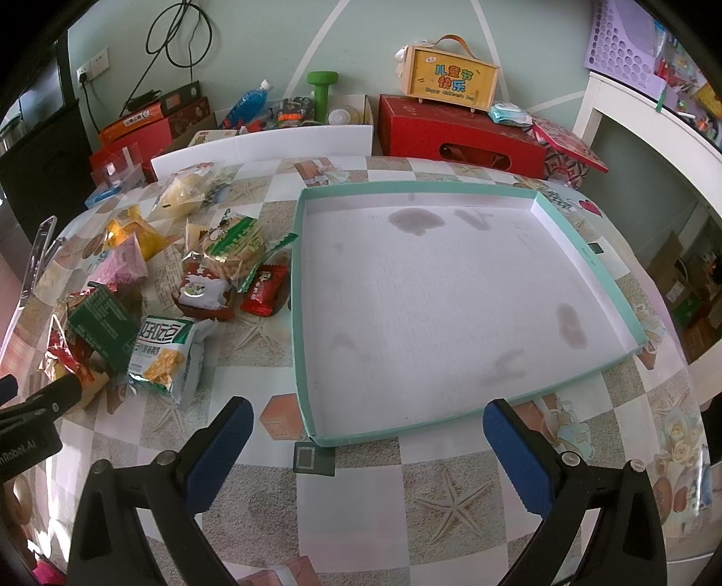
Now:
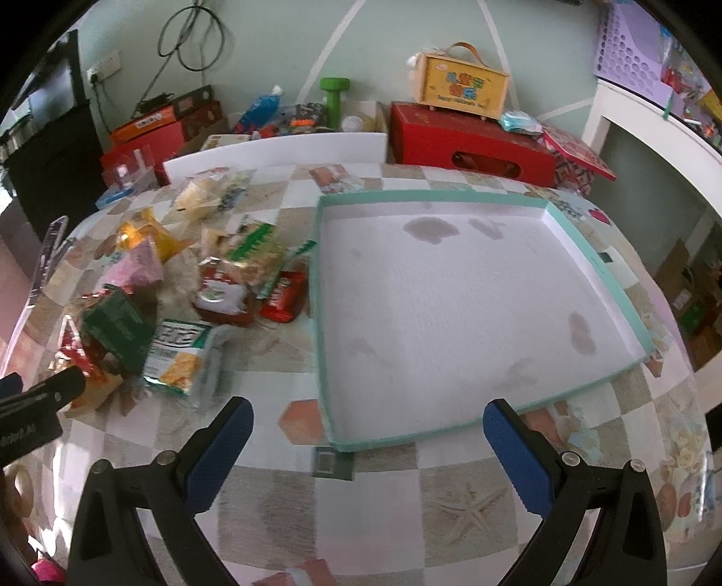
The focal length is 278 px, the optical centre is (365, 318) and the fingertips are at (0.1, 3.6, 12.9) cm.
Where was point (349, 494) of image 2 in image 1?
[332, 490]
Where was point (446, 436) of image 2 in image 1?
[430, 430]
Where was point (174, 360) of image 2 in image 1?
[157, 356]
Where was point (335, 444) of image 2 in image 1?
[315, 439]
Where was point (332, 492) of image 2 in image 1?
[314, 488]
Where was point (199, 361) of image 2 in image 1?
[180, 357]
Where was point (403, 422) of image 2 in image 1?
[386, 416]
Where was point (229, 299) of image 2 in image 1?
[210, 294]
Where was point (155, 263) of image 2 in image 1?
[139, 260]
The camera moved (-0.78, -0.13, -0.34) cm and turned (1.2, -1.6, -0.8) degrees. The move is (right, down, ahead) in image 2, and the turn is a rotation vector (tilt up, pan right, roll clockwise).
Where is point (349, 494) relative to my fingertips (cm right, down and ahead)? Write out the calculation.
In image 1: (332, 490)
Lens distortion: too large to triangulate
Depth: about 13.8 cm
Right of the camera: about -0.9 cm
Down from the camera: about 10.2 cm
Offset = (right, down, depth) - fingertips = (-0.9, 10.2, 13.8) - (0.1, 3.6, 12.9) = (-1.0, 6.6, 0.9) cm
Between the fingers? no
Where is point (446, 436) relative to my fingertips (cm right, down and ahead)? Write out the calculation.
In image 1: (430, 430)
Lens distortion: small
With the camera's turn undone = (430, 430) rotated by (-1.2, 1.6, 0.8) degrees = (437, 439)
Disparity in x = 437 - 446 = -9 px, too small to triangulate
Depth: about 15.9 cm
Right of the camera: about 5.1 cm
Down from the camera: about 7.4 cm
Offset = (right, down, depth) - fingertips = (5.1, 7.4, 15.9) - (0.1, 3.6, 12.9) = (5.0, 3.8, 3.0) cm
Between the fingers? no
